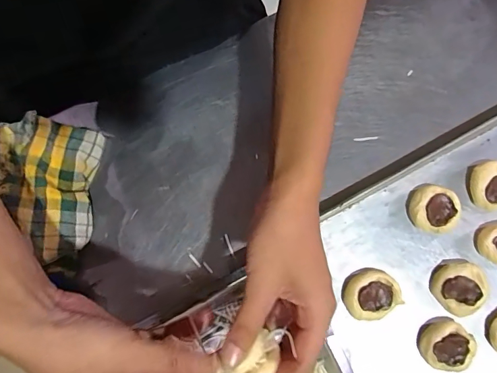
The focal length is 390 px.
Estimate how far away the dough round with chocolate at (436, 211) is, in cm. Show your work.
Opposite edges: (405, 209), (461, 209)
Physical size ≈ 6.1 cm
Size in pixels = 461 − 405 = 56 px
Depth = focal length × physical size ÷ size in pixels = 390 × 6.1 ÷ 56 = 42.5 cm
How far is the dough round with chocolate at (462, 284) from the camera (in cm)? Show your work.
Opposite edges: (429, 287), (487, 287)
Physical size ≈ 6.2 cm
Size in pixels = 487 − 429 = 58 px
Depth = focal length × physical size ÷ size in pixels = 390 × 6.2 ÷ 58 = 41.7 cm
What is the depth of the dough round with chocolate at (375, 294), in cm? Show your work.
Opposite edges: (341, 294), (401, 294)
Physical size ≈ 6.4 cm
Size in pixels = 401 − 341 = 60 px
Depth = focal length × physical size ÷ size in pixels = 390 × 6.4 ÷ 60 = 41.6 cm
